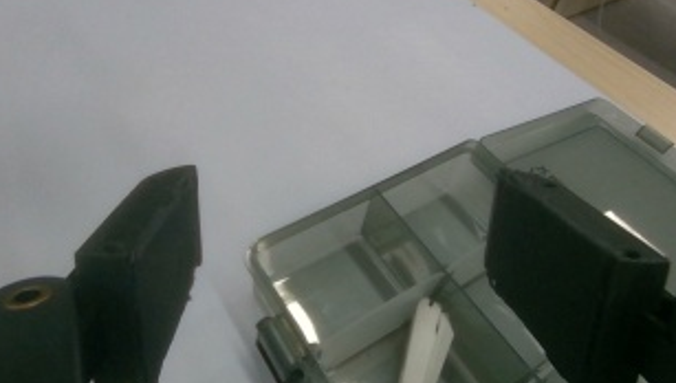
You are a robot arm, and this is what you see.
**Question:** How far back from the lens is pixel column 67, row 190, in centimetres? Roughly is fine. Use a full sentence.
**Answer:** Looking through the camera, pixel column 67, row 190 is about 24 centimetres away.

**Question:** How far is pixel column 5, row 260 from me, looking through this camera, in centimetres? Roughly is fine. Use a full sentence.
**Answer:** Looking through the camera, pixel column 5, row 260 is about 21 centimetres away.

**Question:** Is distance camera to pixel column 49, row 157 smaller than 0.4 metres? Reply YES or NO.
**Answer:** YES

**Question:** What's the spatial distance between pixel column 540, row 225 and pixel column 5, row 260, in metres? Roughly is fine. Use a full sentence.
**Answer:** The straight-line distance between pixel column 540, row 225 and pixel column 5, row 260 is 0.23 metres.

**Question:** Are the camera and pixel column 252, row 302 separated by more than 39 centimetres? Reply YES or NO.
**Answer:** NO

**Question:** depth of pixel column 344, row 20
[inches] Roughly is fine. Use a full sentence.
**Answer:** The distance between the lens and pixel column 344, row 20 is 14 inches.

